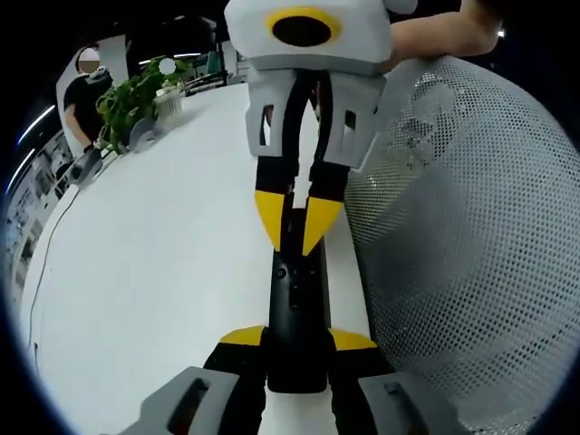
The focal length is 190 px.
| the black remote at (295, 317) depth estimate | 11.6 cm. |
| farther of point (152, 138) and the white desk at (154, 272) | Point (152, 138). |
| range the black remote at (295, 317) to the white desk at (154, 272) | 14.7 cm. |
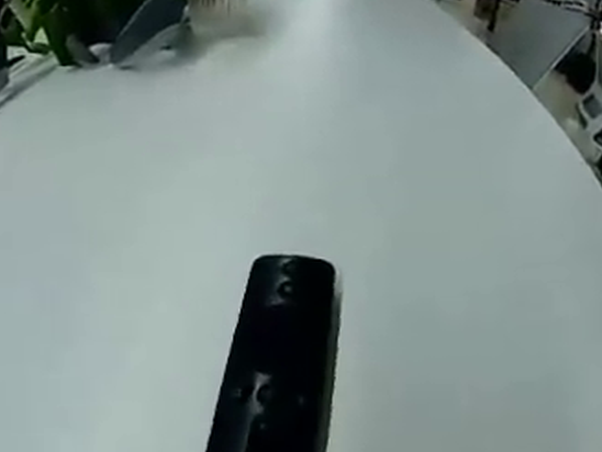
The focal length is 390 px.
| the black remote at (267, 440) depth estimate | 10.7 cm. |
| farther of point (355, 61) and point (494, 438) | Point (355, 61). |
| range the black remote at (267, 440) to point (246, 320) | 4.9 cm. |
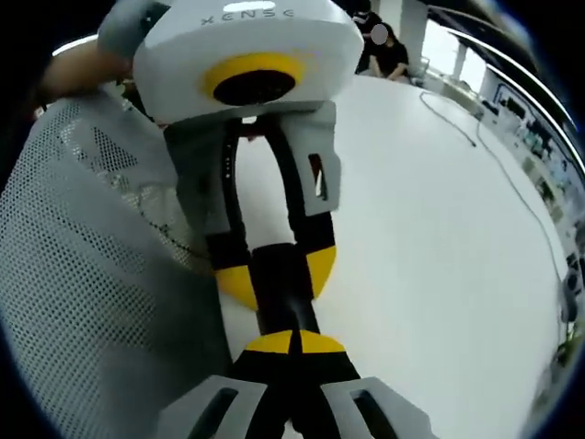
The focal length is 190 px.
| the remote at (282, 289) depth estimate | 13.1 cm. |
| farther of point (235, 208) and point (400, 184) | Point (400, 184). |
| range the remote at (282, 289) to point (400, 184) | 19.4 cm. |
